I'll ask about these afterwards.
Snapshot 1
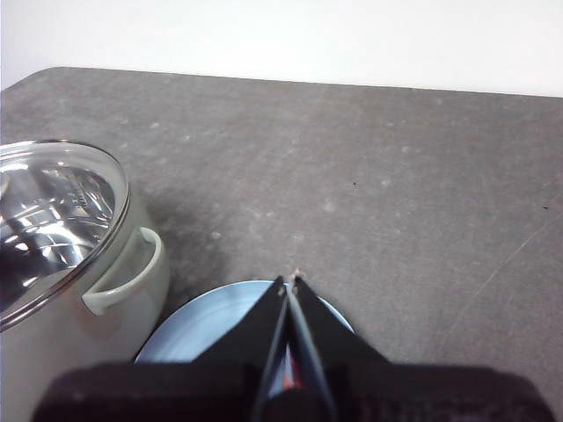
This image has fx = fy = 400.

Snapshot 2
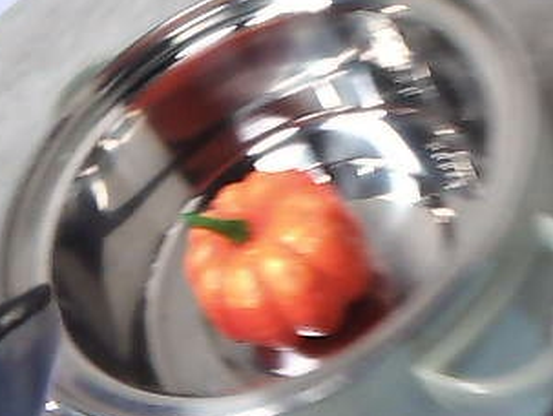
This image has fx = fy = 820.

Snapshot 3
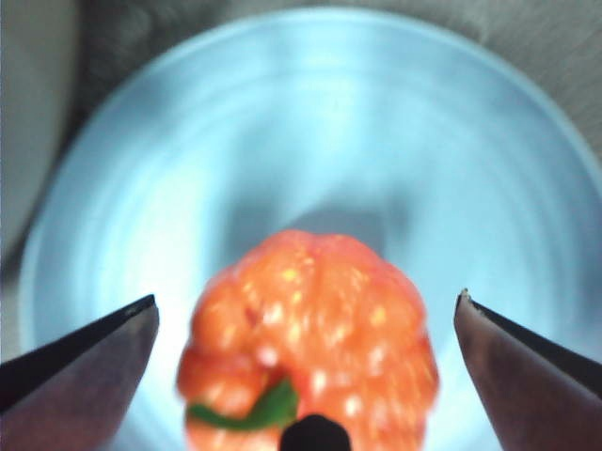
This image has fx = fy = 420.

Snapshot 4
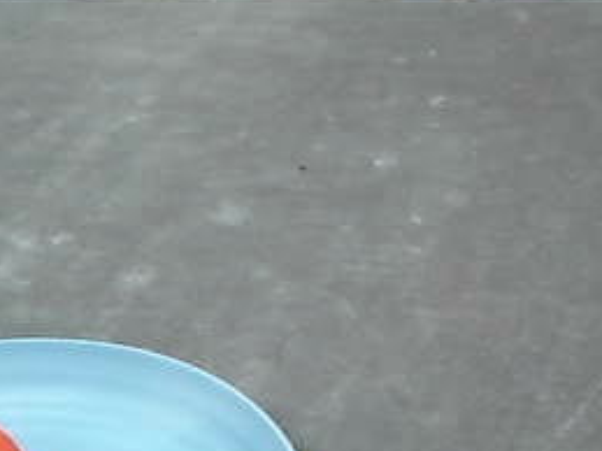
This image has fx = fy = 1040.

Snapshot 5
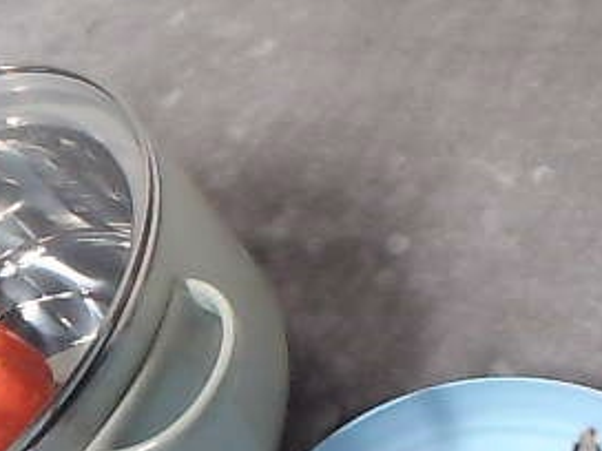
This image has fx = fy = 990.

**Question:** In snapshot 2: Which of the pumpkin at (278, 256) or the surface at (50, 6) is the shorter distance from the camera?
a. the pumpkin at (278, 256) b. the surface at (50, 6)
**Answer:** a.

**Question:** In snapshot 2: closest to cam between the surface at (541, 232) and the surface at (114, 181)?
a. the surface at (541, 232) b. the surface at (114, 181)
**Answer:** a.

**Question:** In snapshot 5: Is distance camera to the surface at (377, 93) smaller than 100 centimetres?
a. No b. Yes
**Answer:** b.

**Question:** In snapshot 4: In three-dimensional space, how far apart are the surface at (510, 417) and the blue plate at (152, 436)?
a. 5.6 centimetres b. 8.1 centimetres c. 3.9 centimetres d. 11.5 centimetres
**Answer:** d.

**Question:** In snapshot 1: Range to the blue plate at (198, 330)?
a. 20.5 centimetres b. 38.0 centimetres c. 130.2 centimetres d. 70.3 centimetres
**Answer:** b.

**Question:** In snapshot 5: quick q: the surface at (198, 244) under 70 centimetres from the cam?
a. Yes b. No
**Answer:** a.

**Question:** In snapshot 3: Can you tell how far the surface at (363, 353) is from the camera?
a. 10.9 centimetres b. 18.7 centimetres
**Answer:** a.

